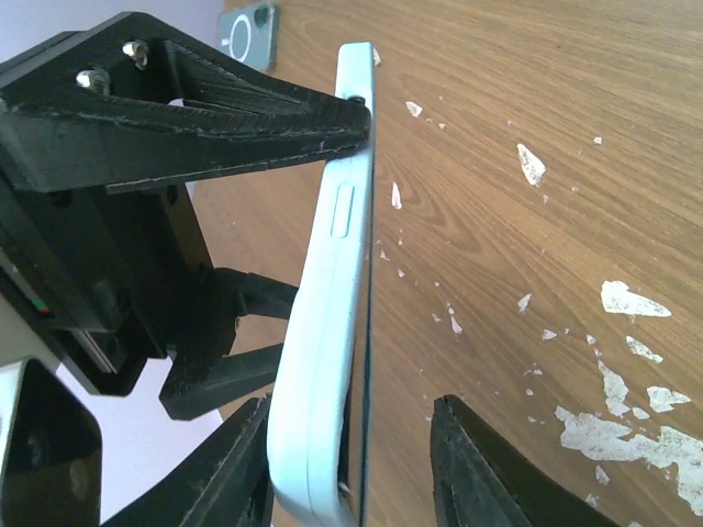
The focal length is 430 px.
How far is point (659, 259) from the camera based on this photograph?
218 mm

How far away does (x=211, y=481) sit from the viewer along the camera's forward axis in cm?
6.1

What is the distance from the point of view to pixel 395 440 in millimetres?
382

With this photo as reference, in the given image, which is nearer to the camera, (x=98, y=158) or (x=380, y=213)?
(x=98, y=158)

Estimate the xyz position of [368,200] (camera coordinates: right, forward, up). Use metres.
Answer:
(0.004, 0.099, 0.016)

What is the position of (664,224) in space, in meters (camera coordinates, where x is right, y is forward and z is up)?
(0.159, 0.216, 0.022)

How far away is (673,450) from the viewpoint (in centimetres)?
22.0

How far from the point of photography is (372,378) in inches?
15.74

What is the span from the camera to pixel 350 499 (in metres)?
0.074

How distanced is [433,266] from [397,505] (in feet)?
0.736

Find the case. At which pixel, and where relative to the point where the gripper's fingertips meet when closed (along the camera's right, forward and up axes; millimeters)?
(327, 331), offset (-5, -19, 23)

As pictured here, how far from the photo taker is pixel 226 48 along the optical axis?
0.554 meters

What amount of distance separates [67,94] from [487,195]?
0.255 metres

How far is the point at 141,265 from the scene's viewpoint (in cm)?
14.6

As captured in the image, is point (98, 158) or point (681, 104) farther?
point (681, 104)

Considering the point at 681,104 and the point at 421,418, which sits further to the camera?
the point at 421,418

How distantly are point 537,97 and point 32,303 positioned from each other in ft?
0.892
